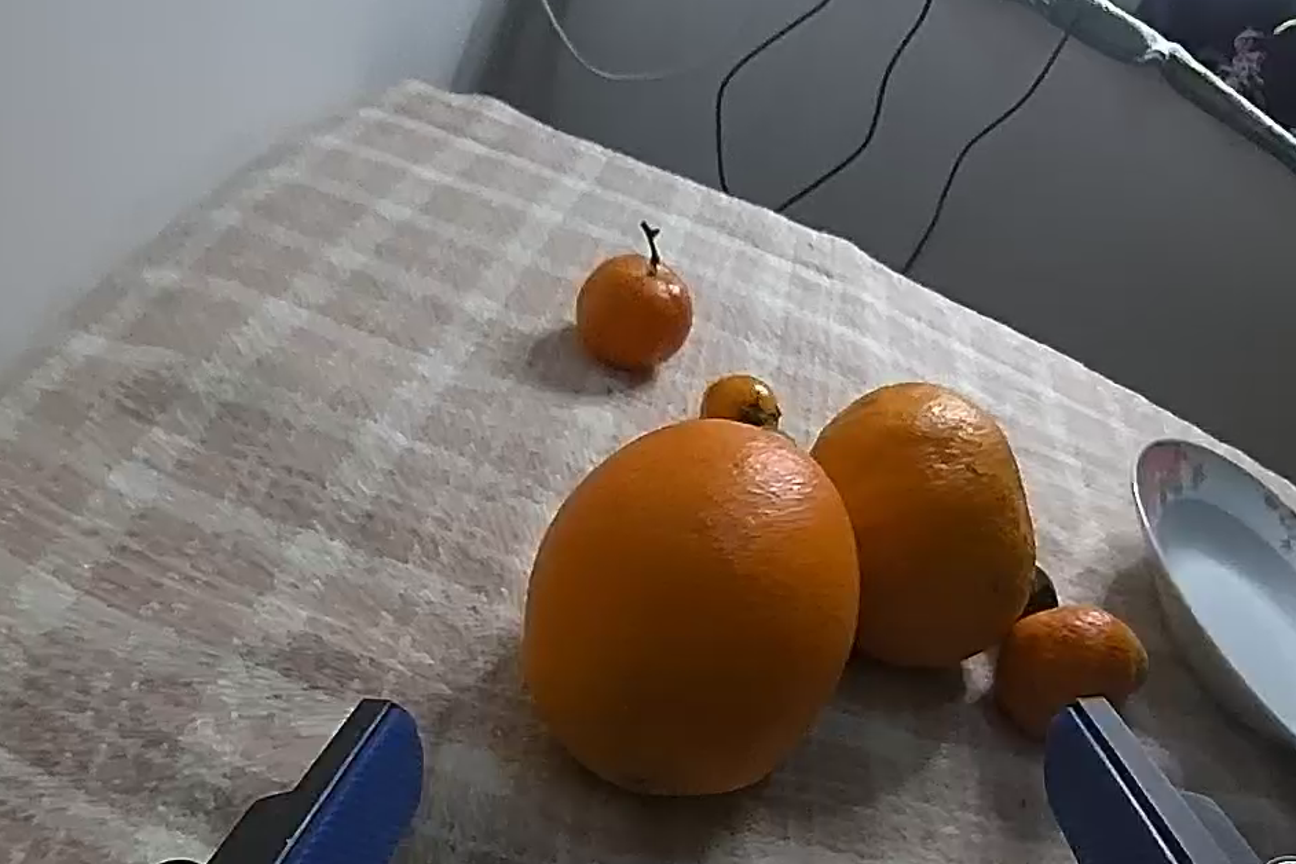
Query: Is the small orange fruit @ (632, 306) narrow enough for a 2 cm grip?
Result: nope
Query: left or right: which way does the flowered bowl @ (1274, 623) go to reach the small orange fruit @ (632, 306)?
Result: left
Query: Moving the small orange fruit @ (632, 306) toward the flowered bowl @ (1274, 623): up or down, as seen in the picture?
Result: down
